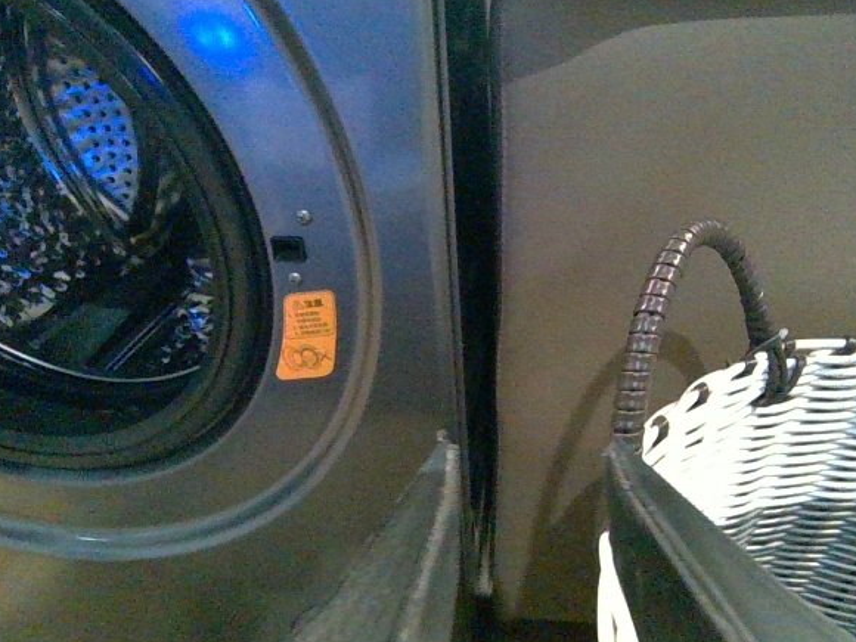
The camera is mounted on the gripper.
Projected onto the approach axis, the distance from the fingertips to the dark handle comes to 140 mm.
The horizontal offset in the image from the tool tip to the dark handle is 86 mm to the right.
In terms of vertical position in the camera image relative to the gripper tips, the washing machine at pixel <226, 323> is further up.
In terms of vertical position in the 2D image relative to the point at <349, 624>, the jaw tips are further up.
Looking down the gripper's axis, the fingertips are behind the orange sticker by 220 mm.
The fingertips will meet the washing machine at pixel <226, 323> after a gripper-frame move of 154 mm to the left, 107 mm down and 228 mm forward.
